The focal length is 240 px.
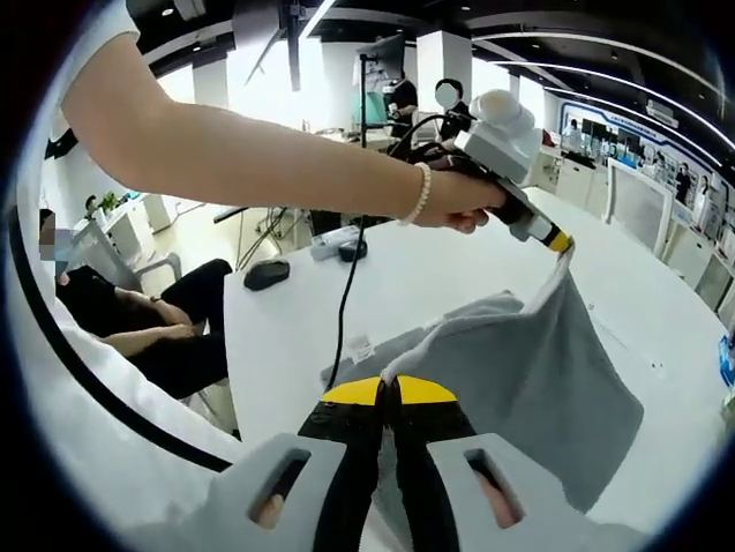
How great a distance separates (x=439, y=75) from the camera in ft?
9.788

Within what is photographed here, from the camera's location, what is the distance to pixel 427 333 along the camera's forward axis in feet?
1.103

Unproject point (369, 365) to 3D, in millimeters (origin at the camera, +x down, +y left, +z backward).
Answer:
(116, -2, -303)

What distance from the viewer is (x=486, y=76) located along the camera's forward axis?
3.352 metres

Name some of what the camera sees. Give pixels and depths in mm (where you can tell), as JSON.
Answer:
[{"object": "mouse", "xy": [267, 274], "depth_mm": 440}, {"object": "white table", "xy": [287, 322], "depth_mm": 374}, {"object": "grey towel", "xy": [530, 368]}, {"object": "black cable", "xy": [340, 319]}]

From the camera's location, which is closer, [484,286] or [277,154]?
[277,154]

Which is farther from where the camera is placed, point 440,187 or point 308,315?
point 308,315

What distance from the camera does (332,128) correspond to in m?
3.033

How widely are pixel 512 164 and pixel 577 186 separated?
2721 mm

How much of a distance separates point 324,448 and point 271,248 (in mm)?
2125

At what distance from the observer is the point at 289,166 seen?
0.142 metres

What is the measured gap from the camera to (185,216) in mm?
3312

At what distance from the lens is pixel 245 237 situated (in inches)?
91.06

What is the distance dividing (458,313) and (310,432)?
0.334 metres

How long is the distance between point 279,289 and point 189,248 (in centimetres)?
272.6

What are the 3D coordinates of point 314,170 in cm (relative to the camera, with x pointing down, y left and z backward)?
(-7.0, 3.6, -14.9)

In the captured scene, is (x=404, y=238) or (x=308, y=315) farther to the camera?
(x=404, y=238)

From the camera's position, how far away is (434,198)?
18.4 centimetres
